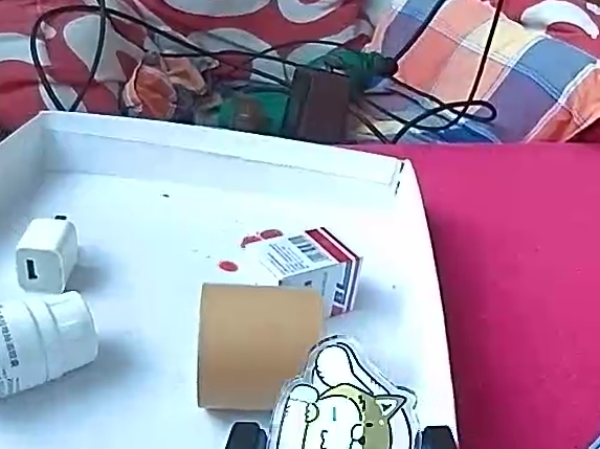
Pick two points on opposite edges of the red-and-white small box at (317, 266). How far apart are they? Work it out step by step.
Physical size: about 4.8 cm
Opposite edges: (271, 239), (356, 289)
Size in the image = sqrt((356 - 271)^2 + (289 - 239)^2) = 99 px
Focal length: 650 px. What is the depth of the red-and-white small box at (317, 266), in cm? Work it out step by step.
Depth = focal length * physical size / size in the image = 650 * 4.8 / 99 = 31.5 cm
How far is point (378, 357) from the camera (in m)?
0.30
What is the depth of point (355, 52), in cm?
78.1
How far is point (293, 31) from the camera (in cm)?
82.1
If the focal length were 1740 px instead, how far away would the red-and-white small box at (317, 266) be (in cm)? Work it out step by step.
Depth = focal length * physical size / size in the image = 1740 * 4.8 / 99 = 84.4 cm
